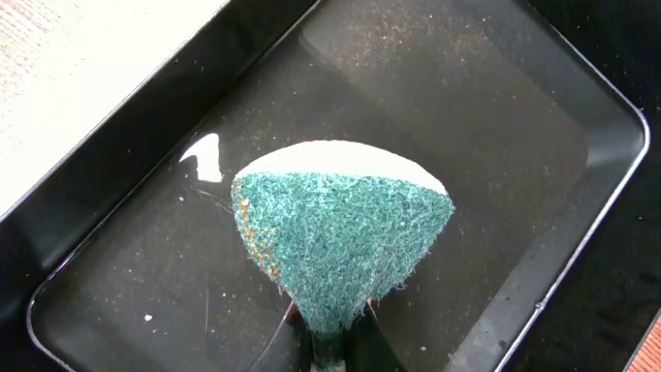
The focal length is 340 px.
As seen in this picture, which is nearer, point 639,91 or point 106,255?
point 106,255

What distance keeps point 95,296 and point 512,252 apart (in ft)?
0.591

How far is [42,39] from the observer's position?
13.5 cm

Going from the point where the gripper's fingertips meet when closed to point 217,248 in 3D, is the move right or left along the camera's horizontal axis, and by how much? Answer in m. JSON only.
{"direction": "left", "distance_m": 0.046}

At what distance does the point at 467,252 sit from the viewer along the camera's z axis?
15.4 cm

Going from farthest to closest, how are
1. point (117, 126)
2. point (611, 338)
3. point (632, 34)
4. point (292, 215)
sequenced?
point (632, 34), point (611, 338), point (117, 126), point (292, 215)

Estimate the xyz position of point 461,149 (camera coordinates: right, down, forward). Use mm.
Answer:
(61, -18, 157)

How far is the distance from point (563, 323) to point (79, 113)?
0.222 m

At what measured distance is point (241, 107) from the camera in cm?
14.4

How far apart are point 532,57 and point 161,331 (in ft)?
0.692

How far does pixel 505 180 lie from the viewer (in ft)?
0.523

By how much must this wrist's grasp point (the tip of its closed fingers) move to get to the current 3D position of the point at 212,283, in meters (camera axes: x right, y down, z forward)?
(-0.048, 0.006, 0.042)

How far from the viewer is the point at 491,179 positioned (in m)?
0.158

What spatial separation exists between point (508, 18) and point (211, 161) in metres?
0.160

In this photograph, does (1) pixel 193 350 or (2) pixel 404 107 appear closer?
(1) pixel 193 350

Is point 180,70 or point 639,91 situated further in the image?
point 639,91

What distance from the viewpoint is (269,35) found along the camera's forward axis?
0.460ft

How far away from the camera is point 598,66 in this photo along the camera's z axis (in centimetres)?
16.7

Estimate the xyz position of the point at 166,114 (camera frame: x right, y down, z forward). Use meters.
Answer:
(-0.059, -0.026, 0.119)

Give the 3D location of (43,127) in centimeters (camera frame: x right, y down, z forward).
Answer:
(-11.5, -2.4, 13.3)

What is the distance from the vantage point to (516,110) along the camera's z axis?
16.3cm

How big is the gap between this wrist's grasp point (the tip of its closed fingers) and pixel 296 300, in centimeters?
2.5

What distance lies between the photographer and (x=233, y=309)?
13.7 centimetres

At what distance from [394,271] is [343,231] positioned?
0.017 m

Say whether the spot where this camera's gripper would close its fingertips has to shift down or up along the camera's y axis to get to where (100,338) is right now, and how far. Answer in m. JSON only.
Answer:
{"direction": "down", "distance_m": 0.025}

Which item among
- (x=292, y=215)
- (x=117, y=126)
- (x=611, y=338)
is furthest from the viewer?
(x=611, y=338)

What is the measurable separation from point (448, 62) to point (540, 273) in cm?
11.0
